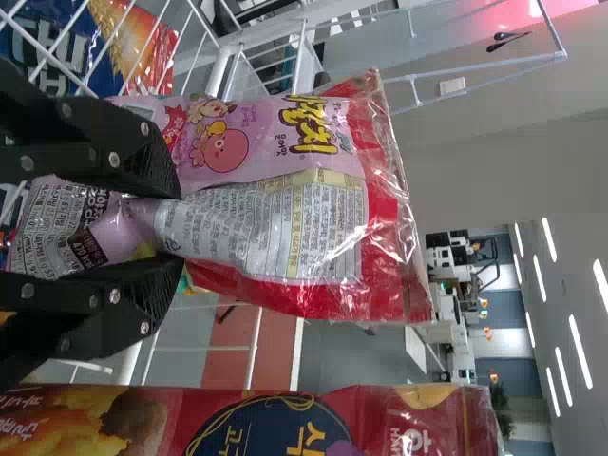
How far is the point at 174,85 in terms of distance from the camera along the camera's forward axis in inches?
14.41

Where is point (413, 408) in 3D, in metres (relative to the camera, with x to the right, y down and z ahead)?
(0.042, 0.074, 0.149)

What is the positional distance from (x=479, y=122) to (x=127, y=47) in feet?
5.346

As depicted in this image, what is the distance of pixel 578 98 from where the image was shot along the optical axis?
4.869 feet

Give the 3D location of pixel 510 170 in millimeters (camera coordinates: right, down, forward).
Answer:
(950, -260, 1747)

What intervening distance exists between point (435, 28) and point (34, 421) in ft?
7.727

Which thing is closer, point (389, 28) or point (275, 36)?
point (275, 36)

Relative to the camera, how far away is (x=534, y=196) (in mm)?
1864

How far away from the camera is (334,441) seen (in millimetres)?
140

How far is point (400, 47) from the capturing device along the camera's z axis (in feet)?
6.946

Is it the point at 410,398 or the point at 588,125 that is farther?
the point at 588,125

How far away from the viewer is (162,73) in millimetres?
335

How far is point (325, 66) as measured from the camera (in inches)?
93.89

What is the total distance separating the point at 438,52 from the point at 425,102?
1.302 feet

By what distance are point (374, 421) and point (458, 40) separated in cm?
221.0

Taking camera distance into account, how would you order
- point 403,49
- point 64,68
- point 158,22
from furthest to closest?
point 403,49, point 158,22, point 64,68

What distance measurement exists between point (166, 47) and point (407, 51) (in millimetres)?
2038

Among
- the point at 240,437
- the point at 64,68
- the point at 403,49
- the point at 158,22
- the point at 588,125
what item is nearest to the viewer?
the point at 240,437

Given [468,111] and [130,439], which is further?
[468,111]

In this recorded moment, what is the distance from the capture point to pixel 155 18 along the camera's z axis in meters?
0.341

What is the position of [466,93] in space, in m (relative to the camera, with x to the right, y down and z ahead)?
(0.718, -0.600, 1.684)

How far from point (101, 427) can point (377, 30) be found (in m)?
2.507

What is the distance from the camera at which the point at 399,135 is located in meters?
1.775
